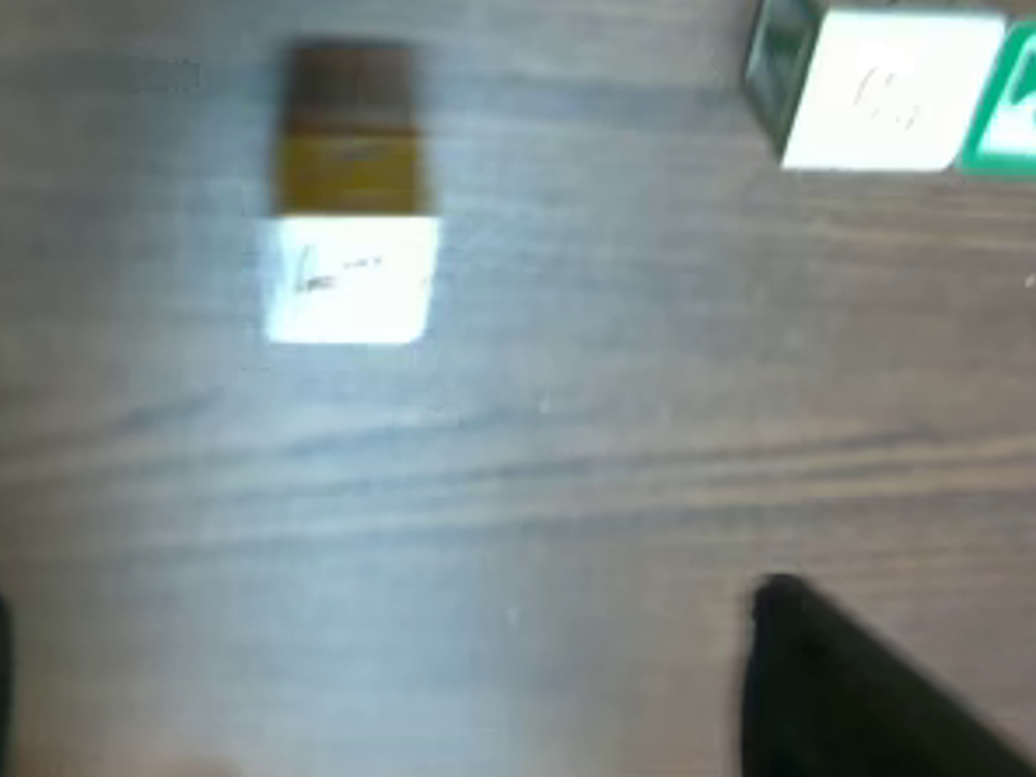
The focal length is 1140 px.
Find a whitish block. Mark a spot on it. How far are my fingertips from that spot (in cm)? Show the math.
Where the fingertips would meet: at (346, 636), depth ≈ 9.5 cm
Whitish block: at (348, 264), depth ≈ 21.1 cm
Forward = object depth - fingertip depth = 21.1 - 9.5 = 11.6 cm
Right of the fingertips ≈ -0.1 cm
Down from the fingertips ≈ -2.8 cm
Straight-line distance = √(forward² + right² + down²) = √(11.6² + (-0.1)² + (-2.8)²) = 11.9 cm
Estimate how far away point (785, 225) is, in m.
0.24
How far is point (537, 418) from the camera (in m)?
0.28
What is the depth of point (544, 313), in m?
0.26
